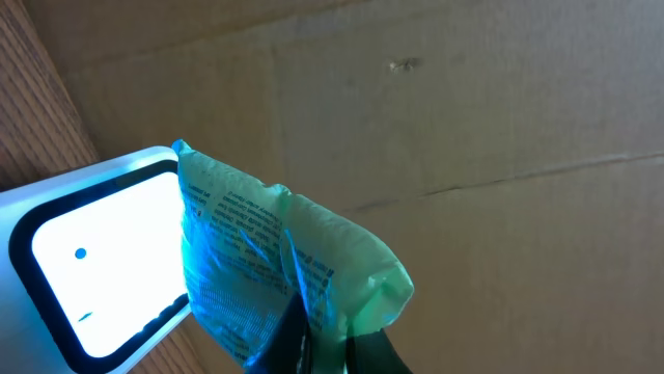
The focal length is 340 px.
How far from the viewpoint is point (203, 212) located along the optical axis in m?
0.11

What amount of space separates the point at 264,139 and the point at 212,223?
0.14 metres

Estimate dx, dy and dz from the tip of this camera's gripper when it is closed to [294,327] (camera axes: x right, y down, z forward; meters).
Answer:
(-0.007, -0.005, -0.024)

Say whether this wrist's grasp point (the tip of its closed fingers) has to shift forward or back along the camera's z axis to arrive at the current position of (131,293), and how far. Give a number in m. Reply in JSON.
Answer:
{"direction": "forward", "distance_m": 0.054}

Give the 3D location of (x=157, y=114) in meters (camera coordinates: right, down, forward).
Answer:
(-0.122, -0.050, 0.237)

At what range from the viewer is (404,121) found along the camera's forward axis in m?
0.24

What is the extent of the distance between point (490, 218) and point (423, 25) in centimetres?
15.1

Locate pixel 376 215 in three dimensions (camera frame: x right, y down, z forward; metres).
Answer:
(0.037, 0.023, 0.262)

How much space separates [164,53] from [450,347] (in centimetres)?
33.4

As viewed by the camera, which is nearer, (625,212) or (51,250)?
(51,250)

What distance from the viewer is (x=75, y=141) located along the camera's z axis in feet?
0.73

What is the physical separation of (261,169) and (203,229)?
0.14m

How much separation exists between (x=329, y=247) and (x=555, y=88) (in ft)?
0.73

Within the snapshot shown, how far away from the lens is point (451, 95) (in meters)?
0.23

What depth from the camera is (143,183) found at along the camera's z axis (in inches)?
6.24

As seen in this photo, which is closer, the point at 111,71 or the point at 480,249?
the point at 111,71

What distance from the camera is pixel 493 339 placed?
0.30 metres

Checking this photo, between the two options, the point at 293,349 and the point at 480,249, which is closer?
the point at 293,349

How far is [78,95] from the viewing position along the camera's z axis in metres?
0.23

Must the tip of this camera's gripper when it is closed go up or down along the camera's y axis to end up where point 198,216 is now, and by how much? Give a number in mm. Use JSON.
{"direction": "up", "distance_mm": 25}

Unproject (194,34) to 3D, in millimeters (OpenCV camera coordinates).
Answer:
(-88, -98, 219)

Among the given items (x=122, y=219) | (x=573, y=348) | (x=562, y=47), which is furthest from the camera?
(x=573, y=348)

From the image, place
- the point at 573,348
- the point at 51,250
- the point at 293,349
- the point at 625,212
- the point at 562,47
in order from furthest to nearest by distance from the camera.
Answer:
1. the point at 573,348
2. the point at 625,212
3. the point at 562,47
4. the point at 51,250
5. the point at 293,349

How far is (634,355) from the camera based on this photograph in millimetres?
307

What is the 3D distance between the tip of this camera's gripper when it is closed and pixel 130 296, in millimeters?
104

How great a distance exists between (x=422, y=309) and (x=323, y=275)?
0.24m

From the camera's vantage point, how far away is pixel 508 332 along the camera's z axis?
0.30 metres
